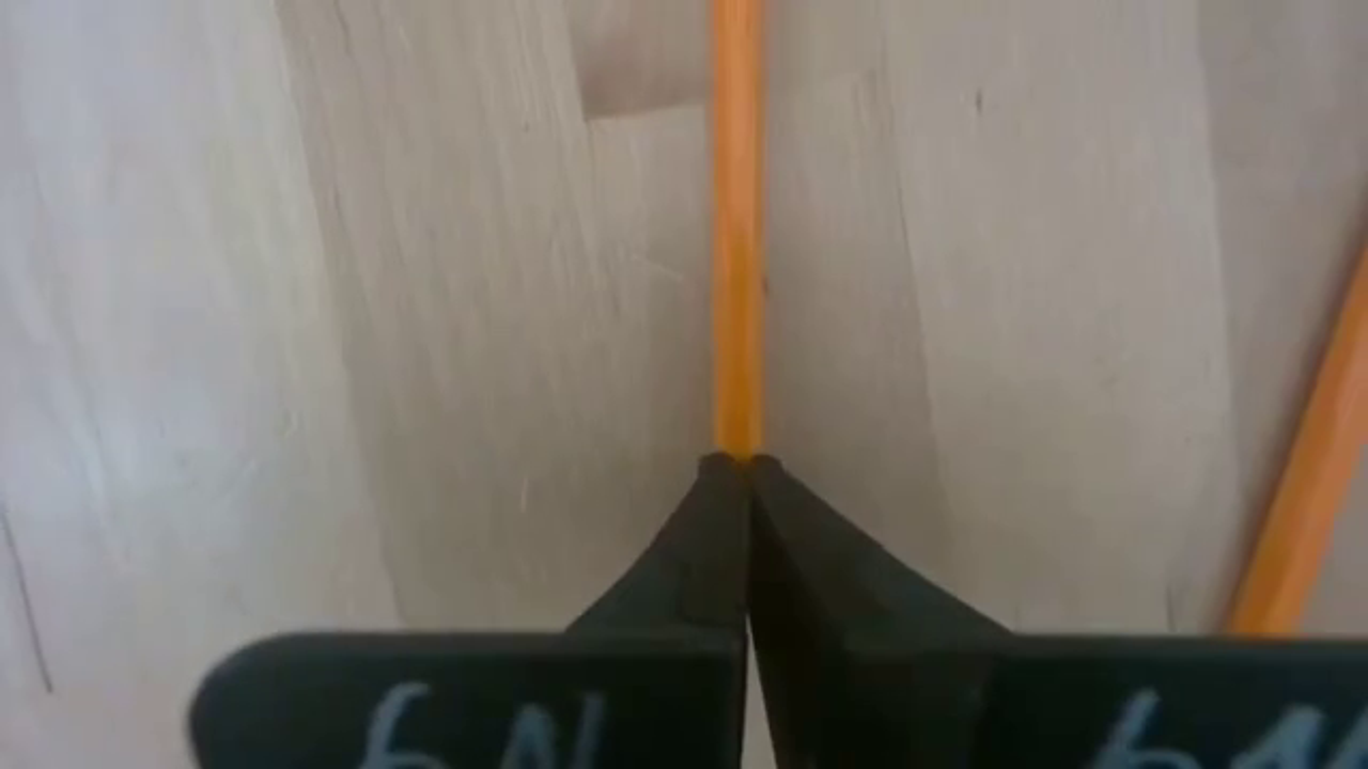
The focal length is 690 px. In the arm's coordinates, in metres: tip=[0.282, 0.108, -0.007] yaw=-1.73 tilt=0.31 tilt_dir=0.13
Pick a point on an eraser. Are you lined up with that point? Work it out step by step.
Eraser: pixel (734, 441)
Where the gripper would land: (747, 500)
Gap right in the image ≈ -0.003 m
Gap up in the image ≈ 0.010 m
Image right, in the arm's axes = (cos(yaw), sin(yaw)) = (cos(-1.73), sin(-1.73)) = (-0.159, -0.987)
Image up, in the arm's axes = (-sin(yaw), cos(yaw)) = (0.987, -0.159)
Move = gap right × image right + gap up × image up = -0.003 × (-0.159, -0.987) + 0.010 × (0.987, -0.159) = (0.010, 0.001) m
Target = tip + move = (0.282, 0.108) + (0.010, 0.001) = (0.292, 0.109) m
Distance to move = √(0.010² + 0.001²) = 0.010 m
Lined up (within 0.02 m)? 0.010 < 0.02, so yes
